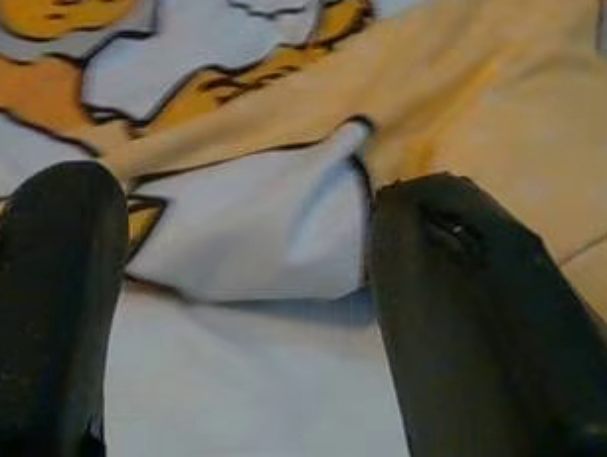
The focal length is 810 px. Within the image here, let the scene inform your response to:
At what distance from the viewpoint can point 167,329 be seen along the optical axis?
33.2 cm

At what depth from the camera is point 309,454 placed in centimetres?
30.4

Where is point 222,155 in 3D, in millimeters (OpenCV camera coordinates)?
(-37, -33, 368)

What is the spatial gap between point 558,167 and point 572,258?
3.7 centimetres

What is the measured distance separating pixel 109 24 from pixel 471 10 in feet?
0.698

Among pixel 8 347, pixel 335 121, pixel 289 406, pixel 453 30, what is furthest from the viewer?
pixel 453 30

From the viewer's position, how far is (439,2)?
45.5 cm

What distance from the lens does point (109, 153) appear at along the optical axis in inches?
15.17

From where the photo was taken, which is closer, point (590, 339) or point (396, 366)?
point (590, 339)

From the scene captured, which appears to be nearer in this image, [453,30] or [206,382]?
[206,382]

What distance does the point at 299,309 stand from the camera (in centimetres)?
34.6

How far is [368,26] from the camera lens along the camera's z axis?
0.475m

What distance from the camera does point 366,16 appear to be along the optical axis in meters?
0.486

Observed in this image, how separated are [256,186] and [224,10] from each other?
19.9 centimetres

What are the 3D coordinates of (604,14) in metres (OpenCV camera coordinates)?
(0.161, -0.116, 0.454)

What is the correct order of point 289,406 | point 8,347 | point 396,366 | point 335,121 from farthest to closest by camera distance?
point 335,121, point 289,406, point 396,366, point 8,347

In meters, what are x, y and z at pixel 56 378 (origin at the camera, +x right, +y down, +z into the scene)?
(-0.019, 0.012, 0.062)

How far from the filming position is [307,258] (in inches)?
12.88

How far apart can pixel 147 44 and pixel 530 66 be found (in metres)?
0.216

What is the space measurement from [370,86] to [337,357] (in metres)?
0.130

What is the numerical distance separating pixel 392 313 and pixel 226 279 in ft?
0.785

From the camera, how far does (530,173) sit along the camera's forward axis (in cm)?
33.0

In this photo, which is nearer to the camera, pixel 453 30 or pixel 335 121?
pixel 335 121
